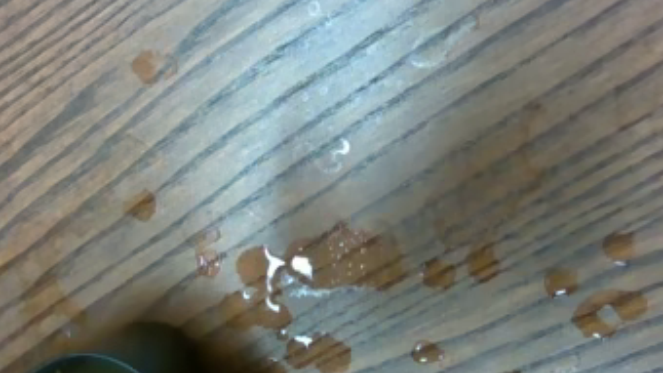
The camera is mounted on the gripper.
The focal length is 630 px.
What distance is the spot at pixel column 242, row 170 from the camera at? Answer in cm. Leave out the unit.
19.9
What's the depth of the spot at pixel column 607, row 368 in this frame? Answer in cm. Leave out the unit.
19.3
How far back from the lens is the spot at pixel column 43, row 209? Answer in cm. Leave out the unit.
21.0
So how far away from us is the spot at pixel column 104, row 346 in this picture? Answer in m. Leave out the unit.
0.207
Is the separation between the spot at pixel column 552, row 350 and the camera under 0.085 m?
No.
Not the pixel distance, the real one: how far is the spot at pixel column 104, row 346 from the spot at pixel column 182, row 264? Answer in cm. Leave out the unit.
3.9
